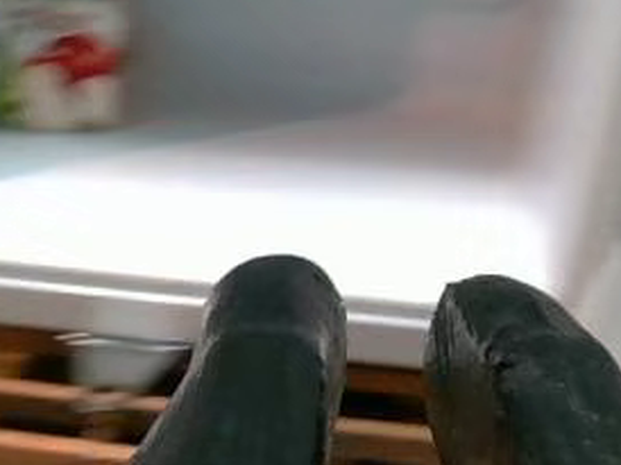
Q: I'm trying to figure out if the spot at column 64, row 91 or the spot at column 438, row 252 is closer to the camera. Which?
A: the spot at column 438, row 252
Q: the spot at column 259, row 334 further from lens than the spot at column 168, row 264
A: no
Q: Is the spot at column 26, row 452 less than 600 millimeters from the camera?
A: yes
